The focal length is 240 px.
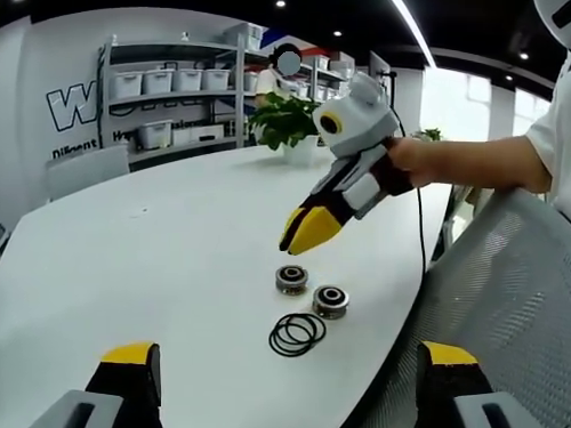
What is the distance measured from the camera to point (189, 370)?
0.181m

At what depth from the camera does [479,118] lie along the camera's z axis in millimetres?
3771

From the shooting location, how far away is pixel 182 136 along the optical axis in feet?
7.700

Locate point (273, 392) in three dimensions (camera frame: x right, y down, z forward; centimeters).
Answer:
(-1.2, 15.2, 16.7)

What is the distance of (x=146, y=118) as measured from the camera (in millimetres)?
2232

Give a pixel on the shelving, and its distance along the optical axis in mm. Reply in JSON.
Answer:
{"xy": [178, 90], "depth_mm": 1926}

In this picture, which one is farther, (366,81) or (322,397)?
(366,81)

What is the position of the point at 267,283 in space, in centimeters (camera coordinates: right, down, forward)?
(-2.4, 9.1, 30.7)

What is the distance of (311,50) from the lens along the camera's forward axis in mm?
3840

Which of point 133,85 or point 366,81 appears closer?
point 366,81

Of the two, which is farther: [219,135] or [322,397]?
[219,135]

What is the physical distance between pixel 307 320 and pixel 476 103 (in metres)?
6.055

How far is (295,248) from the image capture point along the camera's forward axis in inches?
8.42

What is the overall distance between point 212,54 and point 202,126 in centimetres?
91.7

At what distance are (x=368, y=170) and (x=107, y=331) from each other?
0.338 meters

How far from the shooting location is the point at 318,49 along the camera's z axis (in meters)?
3.934

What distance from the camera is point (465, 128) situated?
4052 millimetres

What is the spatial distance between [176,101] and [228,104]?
73.7 centimetres

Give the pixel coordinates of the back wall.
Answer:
(72,105)
